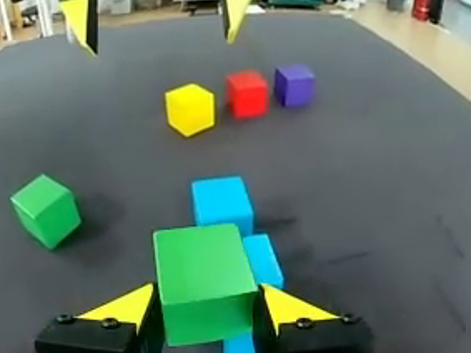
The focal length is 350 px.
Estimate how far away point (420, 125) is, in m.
0.304
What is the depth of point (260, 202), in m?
0.232
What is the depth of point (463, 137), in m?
0.289
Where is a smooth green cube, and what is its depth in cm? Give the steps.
Pixel: (205, 283)
Edge pixels: (159, 290), (255, 278)
Size in the image = sqrt((255 - 159)^2 + (290 - 278)^2) = 97 px
True size: about 2.8 cm
Depth = focal length * true size / size in the image = 350 * 2.8 / 97 = 10.1 cm
